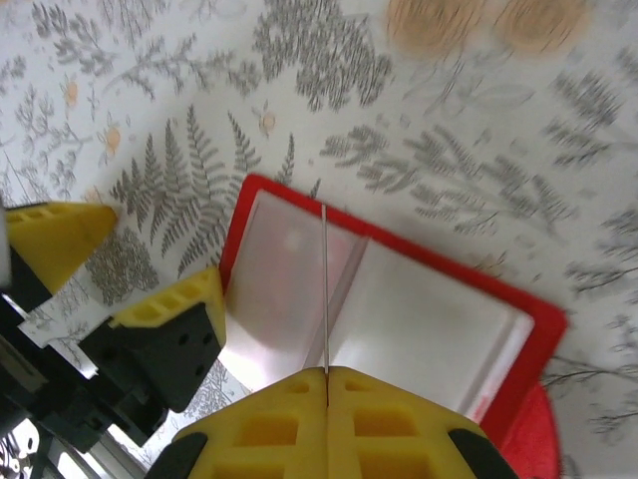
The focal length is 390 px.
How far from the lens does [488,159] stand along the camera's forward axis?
15.6 centimetres

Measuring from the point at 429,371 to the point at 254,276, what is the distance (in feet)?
0.314

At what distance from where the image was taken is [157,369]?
16.0 centimetres

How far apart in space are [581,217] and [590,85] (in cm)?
4.8

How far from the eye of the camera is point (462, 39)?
6.25 inches

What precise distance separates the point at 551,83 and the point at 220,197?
0.165 metres

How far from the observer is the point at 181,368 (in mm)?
174

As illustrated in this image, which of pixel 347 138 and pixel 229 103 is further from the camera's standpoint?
pixel 229 103

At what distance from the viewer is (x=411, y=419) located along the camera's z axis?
0.225ft

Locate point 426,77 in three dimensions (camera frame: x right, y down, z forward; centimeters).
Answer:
(4.5, -6.9, 16.6)

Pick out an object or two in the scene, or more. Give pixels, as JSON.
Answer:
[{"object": "credit card", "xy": [325, 289]}]

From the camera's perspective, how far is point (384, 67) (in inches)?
6.85

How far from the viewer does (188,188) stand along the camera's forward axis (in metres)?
0.230

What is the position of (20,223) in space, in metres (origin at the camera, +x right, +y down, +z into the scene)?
(-0.166, -0.009, 0.212)

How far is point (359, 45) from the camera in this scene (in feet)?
0.586

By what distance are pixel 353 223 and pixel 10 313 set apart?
0.160 meters

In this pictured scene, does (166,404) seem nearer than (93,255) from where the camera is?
Yes

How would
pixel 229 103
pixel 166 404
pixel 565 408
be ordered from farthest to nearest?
pixel 229 103 > pixel 166 404 > pixel 565 408
